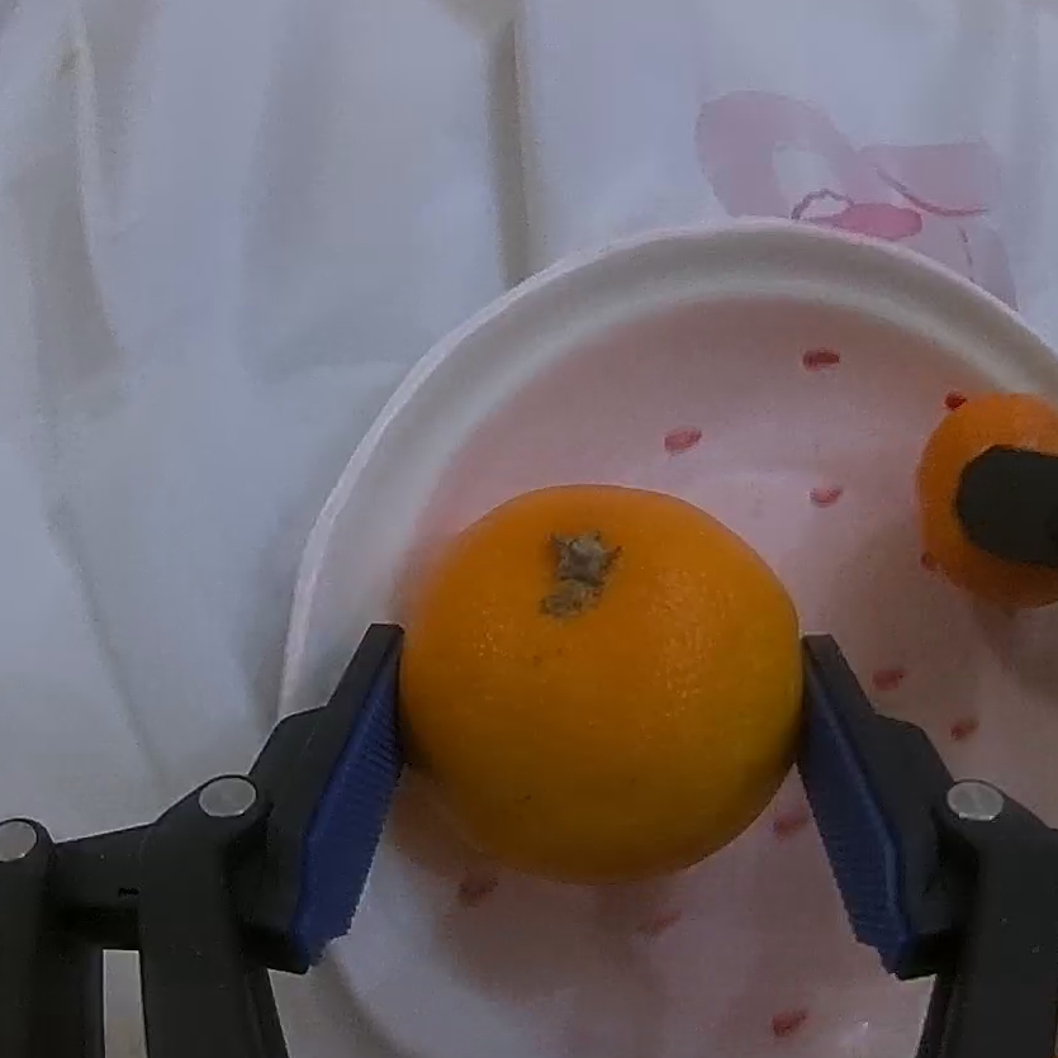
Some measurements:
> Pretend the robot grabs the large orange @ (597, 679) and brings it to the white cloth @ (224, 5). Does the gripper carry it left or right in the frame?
left
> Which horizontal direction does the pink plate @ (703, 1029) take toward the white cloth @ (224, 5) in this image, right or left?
left
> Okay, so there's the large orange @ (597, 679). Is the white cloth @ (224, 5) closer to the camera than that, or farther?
farther
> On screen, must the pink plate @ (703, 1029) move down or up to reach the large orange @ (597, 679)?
up
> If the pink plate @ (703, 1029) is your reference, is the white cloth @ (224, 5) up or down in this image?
up
